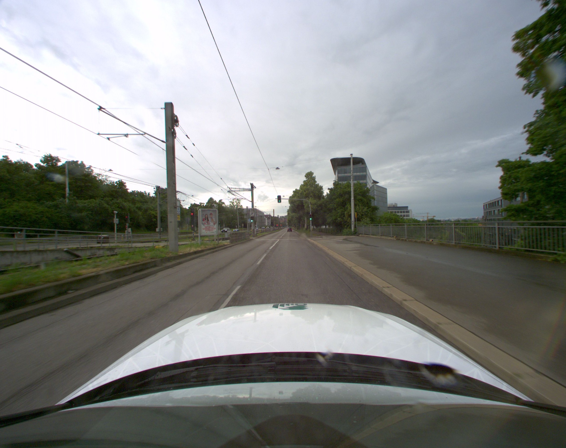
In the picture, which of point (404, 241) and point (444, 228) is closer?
point (444, 228)

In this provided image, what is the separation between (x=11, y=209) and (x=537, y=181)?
43.5 m

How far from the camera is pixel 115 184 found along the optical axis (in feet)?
171

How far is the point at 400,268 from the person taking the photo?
6489mm

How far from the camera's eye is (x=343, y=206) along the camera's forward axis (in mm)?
34717

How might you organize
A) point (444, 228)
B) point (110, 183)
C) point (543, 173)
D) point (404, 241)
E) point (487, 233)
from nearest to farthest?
point (543, 173) < point (487, 233) < point (444, 228) < point (404, 241) < point (110, 183)

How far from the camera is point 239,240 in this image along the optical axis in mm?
21111

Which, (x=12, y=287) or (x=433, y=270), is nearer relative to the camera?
(x=12, y=287)

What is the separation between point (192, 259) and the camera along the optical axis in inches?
392

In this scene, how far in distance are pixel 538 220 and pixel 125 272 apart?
1622cm

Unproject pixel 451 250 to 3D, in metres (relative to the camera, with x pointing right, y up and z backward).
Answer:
(8.08, -1.33, -10.37)

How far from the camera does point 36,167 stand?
136 ft

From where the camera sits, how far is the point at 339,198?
33.6 meters

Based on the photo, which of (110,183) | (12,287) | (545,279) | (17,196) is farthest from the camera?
(110,183)

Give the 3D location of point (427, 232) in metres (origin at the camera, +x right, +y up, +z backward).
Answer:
(9.24, -0.62, -13.98)

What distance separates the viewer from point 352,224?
28.7 m

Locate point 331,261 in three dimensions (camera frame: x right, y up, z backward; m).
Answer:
(1.86, -1.57, -8.83)

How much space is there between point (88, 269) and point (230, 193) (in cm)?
2742

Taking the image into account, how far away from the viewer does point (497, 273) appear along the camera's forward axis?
575 cm

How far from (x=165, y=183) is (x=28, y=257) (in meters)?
6.17

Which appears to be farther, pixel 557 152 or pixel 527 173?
pixel 527 173

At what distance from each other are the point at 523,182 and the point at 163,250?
49.7ft

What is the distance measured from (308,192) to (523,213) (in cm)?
2831
